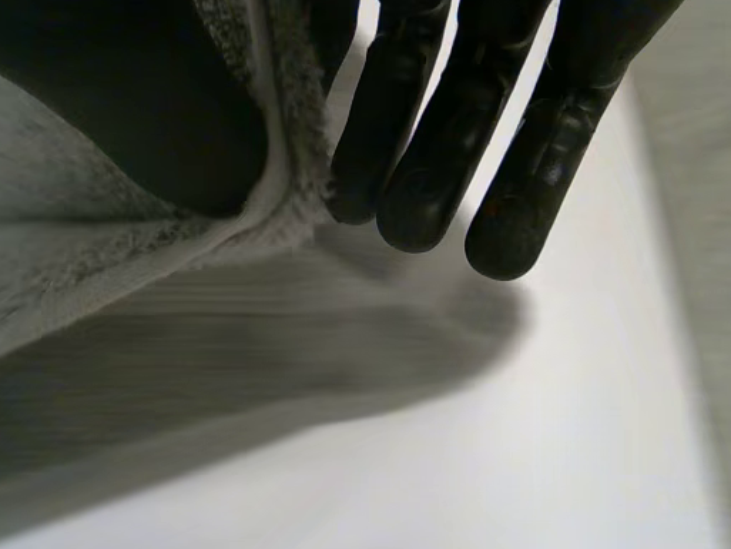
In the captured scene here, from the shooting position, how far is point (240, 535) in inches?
9.34

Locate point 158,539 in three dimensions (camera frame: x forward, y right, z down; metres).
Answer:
(0.216, -0.081, 0.104)

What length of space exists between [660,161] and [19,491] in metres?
0.664

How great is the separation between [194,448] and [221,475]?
0.056 ft

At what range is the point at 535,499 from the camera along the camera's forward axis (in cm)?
36.6

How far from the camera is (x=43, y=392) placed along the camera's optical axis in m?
0.201

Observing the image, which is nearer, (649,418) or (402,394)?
(402,394)

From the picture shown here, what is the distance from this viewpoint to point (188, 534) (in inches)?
8.79

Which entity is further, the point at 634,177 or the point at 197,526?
the point at 634,177

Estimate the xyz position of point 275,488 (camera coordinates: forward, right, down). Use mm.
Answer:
(251, -40, 96)

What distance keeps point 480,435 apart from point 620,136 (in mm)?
395

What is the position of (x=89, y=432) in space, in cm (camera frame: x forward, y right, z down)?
(20.8, -10.5, 6.0)

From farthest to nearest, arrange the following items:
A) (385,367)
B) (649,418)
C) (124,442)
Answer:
1. (649,418)
2. (385,367)
3. (124,442)

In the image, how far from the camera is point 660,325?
548mm

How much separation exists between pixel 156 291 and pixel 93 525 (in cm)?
9.2

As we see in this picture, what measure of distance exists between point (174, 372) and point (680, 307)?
542 millimetres

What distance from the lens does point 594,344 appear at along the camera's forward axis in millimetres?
457

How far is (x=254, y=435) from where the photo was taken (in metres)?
0.249

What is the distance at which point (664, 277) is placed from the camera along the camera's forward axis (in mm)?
582

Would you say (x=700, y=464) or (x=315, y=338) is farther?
(x=700, y=464)

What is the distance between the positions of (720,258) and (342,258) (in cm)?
48.2

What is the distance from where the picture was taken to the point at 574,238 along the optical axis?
0.476 meters

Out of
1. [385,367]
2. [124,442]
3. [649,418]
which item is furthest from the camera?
[649,418]
